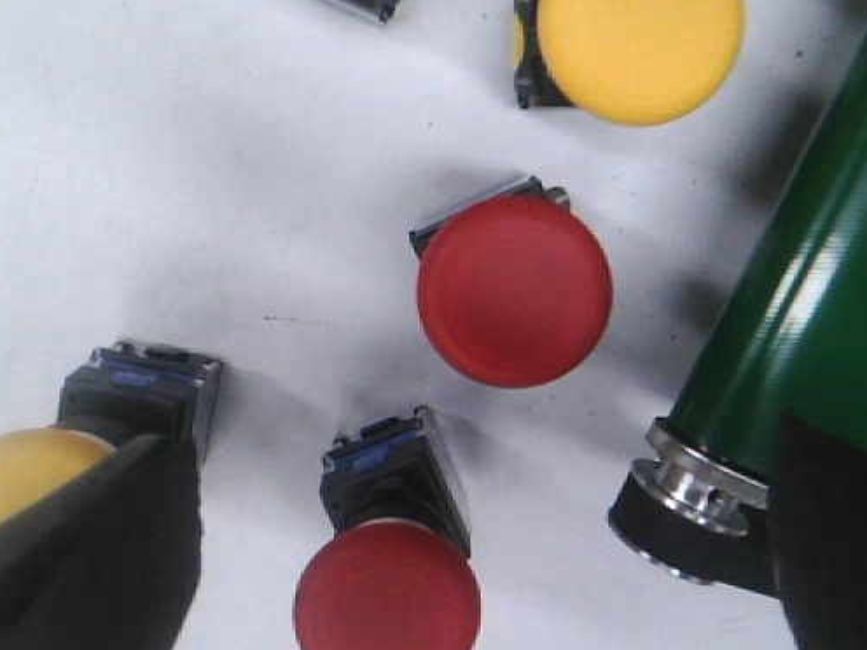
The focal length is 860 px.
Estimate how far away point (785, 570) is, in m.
0.10
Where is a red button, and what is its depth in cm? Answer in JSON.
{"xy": [387, 598], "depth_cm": 17.4}
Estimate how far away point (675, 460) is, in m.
0.18
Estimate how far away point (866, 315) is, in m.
0.17
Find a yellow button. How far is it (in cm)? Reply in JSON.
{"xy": [638, 21], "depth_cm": 15.6}
